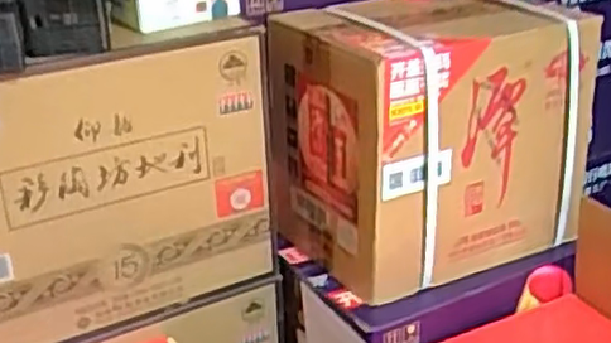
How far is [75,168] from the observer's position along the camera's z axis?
2.844ft

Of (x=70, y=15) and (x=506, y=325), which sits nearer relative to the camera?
(x=70, y=15)

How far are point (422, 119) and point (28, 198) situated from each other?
0.403 meters

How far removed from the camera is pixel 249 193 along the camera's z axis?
98.3 cm

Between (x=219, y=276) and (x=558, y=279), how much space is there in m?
0.413

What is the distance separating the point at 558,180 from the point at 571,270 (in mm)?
117

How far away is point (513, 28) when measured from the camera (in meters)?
0.946

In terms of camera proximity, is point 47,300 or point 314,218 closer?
point 47,300

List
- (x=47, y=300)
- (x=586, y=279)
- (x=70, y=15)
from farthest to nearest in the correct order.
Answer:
(x=586, y=279) > (x=47, y=300) > (x=70, y=15)

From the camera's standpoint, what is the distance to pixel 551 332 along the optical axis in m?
0.978

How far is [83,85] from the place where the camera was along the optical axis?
830 millimetres

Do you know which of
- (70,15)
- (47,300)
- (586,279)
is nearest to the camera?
(70,15)

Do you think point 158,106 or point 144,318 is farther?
point 144,318

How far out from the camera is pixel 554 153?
995 millimetres

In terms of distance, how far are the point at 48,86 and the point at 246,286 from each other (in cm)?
35.7

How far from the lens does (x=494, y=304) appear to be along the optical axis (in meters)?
0.993

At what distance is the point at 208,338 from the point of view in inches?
40.62

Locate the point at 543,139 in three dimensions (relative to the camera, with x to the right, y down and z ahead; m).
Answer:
(0.274, -0.037, 0.978)

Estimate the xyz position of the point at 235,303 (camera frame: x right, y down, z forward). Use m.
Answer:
(-0.085, 0.159, 1.027)

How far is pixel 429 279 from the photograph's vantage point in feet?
3.219

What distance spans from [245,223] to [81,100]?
10.10 inches

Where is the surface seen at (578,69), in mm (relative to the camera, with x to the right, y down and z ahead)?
(313, -116, 972)

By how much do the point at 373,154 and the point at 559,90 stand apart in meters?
0.243
